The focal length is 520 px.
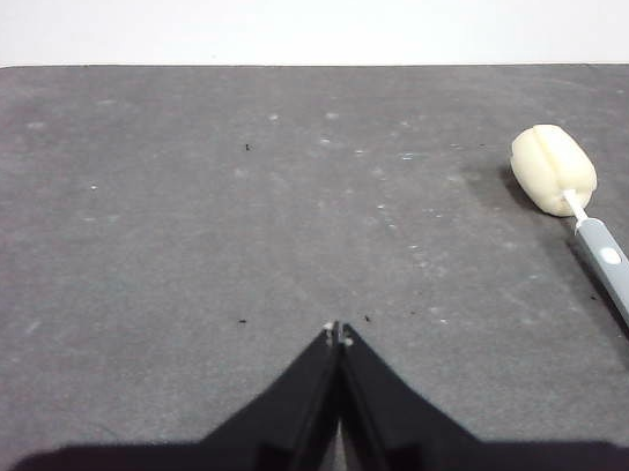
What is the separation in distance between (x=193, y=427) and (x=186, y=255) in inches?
5.49

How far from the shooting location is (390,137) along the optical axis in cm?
54.1

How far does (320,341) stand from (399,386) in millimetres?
27

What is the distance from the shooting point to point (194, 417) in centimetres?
25.1

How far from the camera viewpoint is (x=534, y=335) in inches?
11.73

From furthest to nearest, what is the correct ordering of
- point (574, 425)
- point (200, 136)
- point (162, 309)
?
point (200, 136) → point (162, 309) → point (574, 425)

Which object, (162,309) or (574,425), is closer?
(574,425)

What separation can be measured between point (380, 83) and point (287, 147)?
236 mm

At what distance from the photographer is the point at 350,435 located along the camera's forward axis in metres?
0.104

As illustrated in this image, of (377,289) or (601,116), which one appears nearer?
(377,289)

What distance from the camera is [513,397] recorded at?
260 millimetres

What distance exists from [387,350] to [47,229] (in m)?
0.260

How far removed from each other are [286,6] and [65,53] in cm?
29.8

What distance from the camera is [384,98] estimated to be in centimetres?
64.1

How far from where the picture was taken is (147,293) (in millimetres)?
326

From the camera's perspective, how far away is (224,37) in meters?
0.719

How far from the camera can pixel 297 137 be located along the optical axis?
53.5 centimetres

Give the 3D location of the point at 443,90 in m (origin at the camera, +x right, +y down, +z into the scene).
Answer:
(0.166, -0.187, 0.672)

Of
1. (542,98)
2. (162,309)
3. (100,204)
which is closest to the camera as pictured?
(162,309)

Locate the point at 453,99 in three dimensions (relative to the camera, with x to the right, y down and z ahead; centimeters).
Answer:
(17.2, -16.8, 64.2)

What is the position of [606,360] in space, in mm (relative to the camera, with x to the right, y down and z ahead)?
(159, 69, 281)

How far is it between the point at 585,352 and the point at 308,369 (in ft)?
0.788

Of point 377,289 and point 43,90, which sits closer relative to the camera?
point 377,289
